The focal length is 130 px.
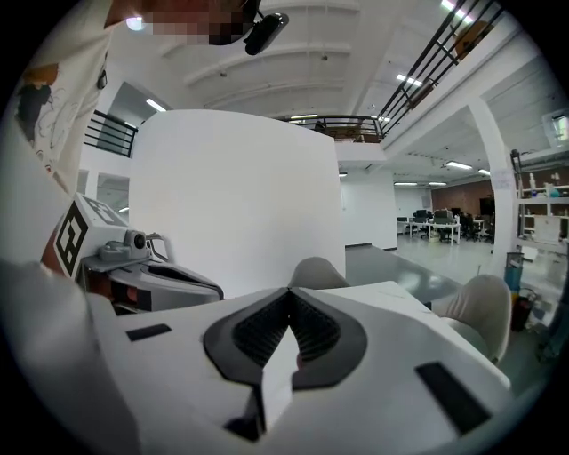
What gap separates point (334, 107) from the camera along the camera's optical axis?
4.701 m

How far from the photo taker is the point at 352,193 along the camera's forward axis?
4.084 meters

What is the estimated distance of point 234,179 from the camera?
1.517m

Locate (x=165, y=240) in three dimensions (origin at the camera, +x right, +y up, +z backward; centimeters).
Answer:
(-184.1, -23.4, -165.3)

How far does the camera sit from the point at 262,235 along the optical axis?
150.2 centimetres

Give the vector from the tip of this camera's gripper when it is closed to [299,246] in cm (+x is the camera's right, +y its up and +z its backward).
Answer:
(15.4, -18.4, -135.8)

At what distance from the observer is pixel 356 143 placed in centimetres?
273.3

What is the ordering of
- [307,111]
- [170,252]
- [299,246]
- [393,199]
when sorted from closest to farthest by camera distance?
[299,246]
[170,252]
[393,199]
[307,111]

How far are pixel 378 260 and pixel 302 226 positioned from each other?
2.615 metres

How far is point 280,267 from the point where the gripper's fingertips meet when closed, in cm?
145.4

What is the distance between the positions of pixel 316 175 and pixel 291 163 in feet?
1.047

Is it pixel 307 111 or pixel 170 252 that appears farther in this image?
pixel 307 111

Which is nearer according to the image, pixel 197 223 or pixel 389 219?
pixel 197 223

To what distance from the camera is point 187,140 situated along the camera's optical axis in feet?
5.177

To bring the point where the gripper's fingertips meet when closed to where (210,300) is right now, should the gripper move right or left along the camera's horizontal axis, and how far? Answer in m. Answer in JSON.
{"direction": "left", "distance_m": 0.068}

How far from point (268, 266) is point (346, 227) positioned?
3.465 metres

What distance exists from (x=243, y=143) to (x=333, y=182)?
120.5 centimetres

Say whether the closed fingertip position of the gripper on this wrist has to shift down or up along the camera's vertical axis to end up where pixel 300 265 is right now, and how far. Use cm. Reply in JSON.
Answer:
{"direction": "down", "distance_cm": 24.5}

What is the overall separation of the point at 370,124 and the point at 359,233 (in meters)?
3.250

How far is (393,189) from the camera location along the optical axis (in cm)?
383.8

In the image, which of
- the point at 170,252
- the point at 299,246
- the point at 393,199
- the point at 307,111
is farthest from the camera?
the point at 307,111

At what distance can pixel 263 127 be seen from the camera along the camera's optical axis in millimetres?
1463

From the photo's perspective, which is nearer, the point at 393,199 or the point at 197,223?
the point at 197,223

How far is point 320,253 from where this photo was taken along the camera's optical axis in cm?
144.3

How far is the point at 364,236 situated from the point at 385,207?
1240mm

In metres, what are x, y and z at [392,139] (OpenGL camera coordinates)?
(2.286, 1.831, -2.142)

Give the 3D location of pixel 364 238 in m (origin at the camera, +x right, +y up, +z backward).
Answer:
(2.601, -0.448, -4.098)
